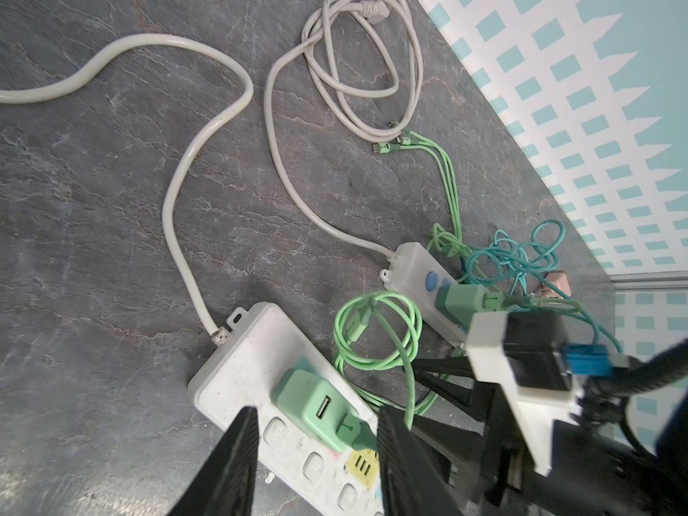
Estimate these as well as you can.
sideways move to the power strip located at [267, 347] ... left 31 millimeters
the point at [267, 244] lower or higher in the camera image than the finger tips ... higher
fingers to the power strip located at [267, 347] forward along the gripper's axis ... 97 millimeters
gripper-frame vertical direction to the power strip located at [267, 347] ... down
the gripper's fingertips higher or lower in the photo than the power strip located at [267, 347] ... lower
